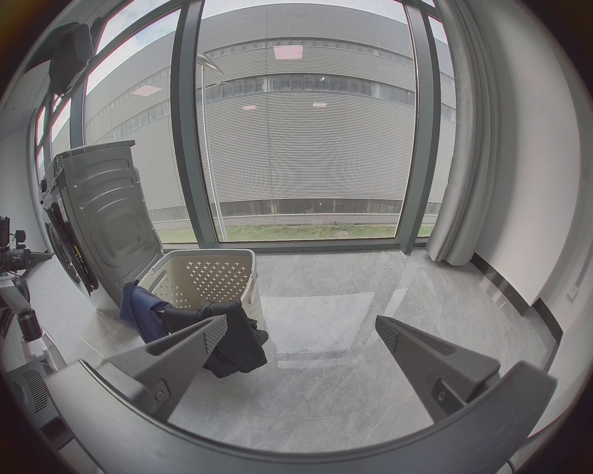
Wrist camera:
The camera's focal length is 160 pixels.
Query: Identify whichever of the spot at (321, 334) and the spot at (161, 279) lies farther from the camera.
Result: spot at (321, 334)
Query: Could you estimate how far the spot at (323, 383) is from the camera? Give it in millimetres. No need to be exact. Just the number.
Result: 427
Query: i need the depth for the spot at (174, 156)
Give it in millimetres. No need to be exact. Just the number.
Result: 844
